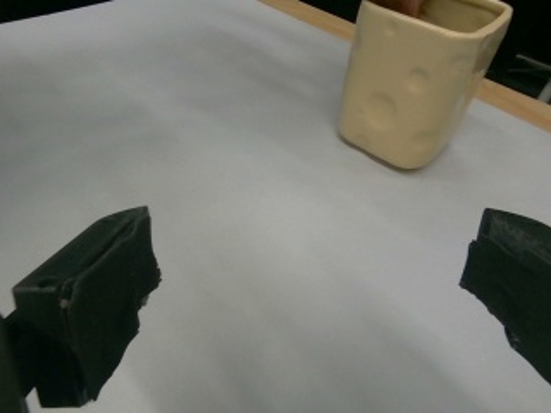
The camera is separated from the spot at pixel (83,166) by 283 millimetres.
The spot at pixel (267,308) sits 212 millimetres from the camera.
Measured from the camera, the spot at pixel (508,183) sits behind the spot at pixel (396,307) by 79 millimetres.
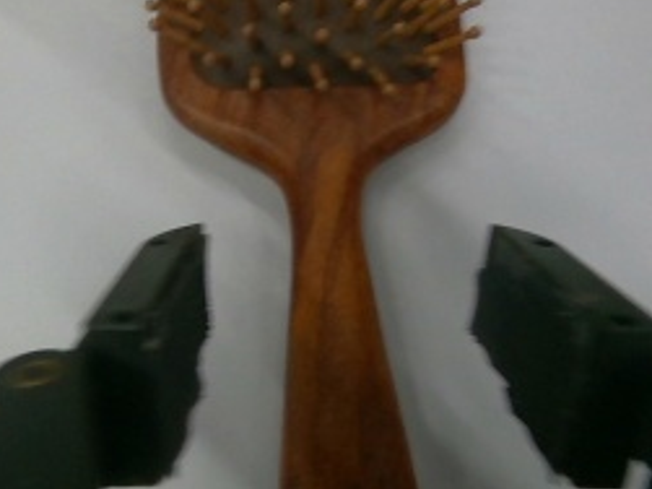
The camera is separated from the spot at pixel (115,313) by 71 millimetres.
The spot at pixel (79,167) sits 146 millimetres from the camera.
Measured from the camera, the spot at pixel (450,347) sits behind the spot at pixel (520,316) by 56 millimetres.
